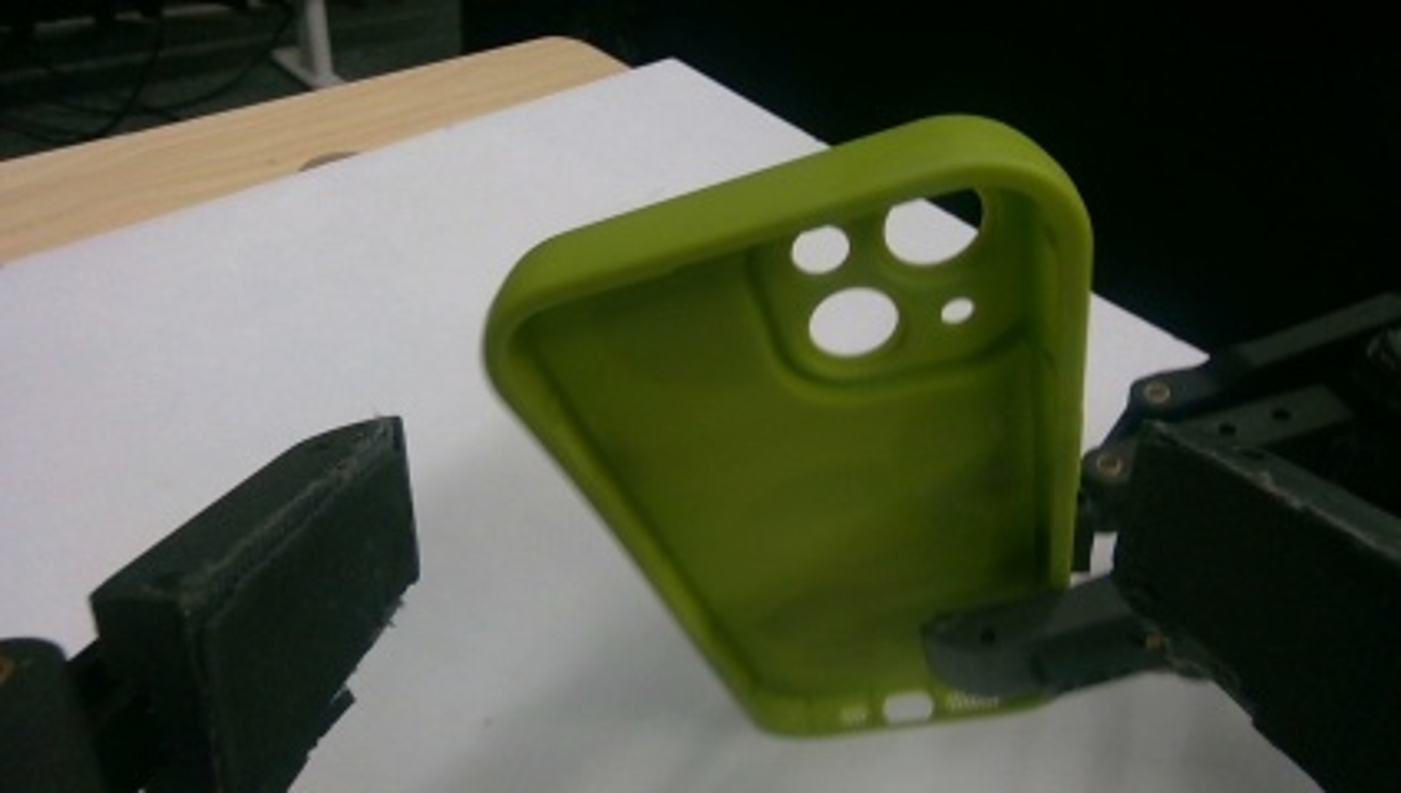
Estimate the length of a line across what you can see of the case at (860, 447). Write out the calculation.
True size ≈ 7.5 cm
Endpoints: (610, 527), (1083, 378)
Size in the image = sqrt((1083 - 610)^2 + (527 - 378)^2) = 496 px
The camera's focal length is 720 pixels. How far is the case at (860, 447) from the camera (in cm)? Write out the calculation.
Distance = focal length * true size / size in the image = 720 * 7.5 / 496 = 10.9 cm
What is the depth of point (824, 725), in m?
0.162
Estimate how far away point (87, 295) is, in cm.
25.2
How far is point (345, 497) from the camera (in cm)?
7.2
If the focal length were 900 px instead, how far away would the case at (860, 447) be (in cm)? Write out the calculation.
Distance = focal length * true size / size in the image = 900 * 7.5 / 496 = 13.6 cm
